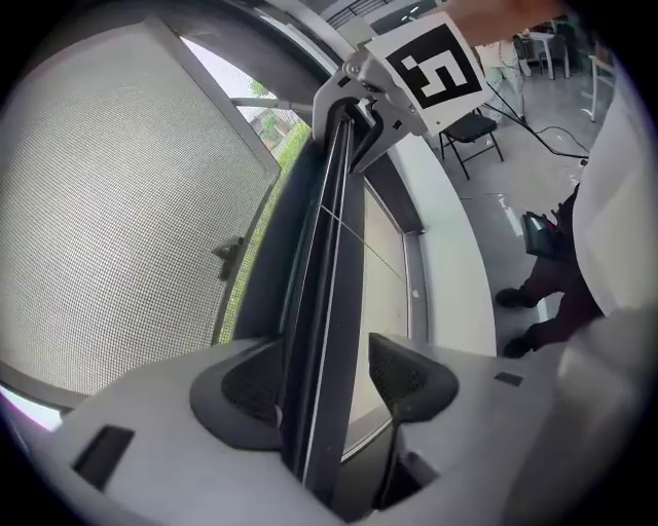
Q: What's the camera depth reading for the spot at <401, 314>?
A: 70.8 cm or so.
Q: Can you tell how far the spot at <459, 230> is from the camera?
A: The camera is 66.7 cm from the spot at <459, 230>.
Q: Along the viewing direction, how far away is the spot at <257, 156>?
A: 46.8 cm, roughly.
